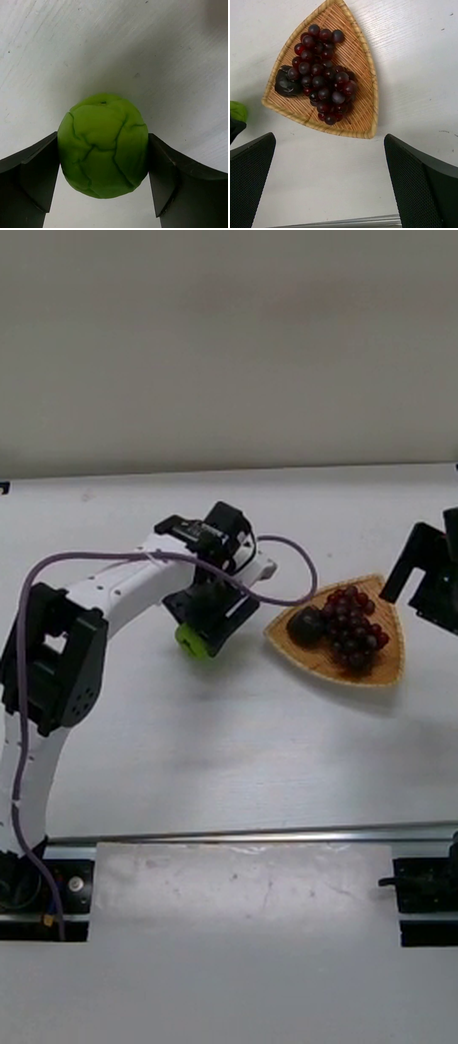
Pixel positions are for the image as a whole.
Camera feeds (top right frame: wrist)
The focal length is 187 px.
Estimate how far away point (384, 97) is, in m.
0.33
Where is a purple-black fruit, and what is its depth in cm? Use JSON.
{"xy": [287, 85], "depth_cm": 30.5}
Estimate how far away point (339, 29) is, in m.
0.30
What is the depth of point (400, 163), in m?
0.11
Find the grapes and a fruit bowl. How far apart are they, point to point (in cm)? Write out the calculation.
Grapes: pixel (322, 85), depth ≈ 27.7 cm
Fruit bowl: pixel (367, 71), depth ≈ 29.8 cm
Gap in the image plane ≈ 7.5 cm
Depth gap = 29.8 - 27.7 = 2.1 cm
Straight-line distance = √(gap in the image plane² + depth gap²) = √(7.5² + 2.1²) = 7.8 cm
